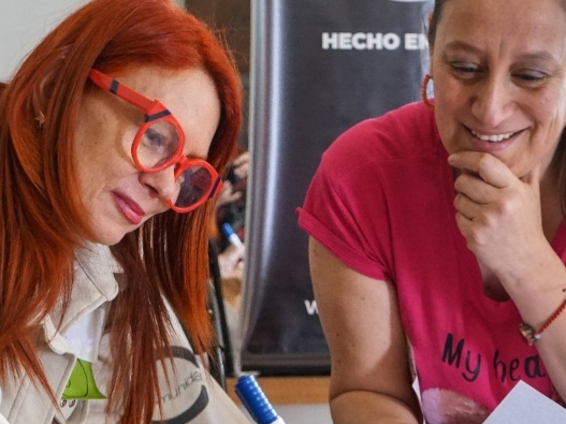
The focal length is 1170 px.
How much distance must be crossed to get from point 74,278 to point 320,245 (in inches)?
19.0

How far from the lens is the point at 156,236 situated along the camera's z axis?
4.24 feet

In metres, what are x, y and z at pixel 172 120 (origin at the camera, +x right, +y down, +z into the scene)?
(-0.11, -0.09, 1.11)

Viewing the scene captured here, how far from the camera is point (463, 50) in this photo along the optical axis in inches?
56.0

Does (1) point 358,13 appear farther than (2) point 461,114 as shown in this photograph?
Yes

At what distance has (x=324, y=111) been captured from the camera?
237 cm

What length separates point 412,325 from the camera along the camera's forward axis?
4.92 feet

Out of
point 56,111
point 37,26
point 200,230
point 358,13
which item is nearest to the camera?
point 56,111

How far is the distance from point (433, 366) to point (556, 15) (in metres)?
0.46

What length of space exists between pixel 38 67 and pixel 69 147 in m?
0.08

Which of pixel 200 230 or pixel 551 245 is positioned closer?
pixel 200 230

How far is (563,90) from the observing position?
1440 mm

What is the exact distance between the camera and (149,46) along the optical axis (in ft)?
3.63

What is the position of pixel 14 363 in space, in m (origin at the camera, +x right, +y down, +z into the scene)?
(-0.25, 0.14, 1.06)

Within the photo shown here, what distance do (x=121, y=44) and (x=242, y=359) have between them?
1403 mm

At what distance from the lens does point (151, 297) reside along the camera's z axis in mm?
1291

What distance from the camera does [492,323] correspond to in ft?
4.89

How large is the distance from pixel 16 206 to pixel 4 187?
0.9 inches

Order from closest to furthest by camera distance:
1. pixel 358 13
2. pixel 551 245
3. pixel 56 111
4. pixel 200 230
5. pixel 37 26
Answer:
pixel 56 111 → pixel 200 230 → pixel 551 245 → pixel 358 13 → pixel 37 26

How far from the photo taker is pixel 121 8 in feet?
3.66

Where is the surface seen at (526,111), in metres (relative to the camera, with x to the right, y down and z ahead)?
(0.30, -0.12, 1.44)

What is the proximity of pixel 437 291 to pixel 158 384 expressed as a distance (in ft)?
1.33

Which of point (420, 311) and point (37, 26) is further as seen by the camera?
point (37, 26)
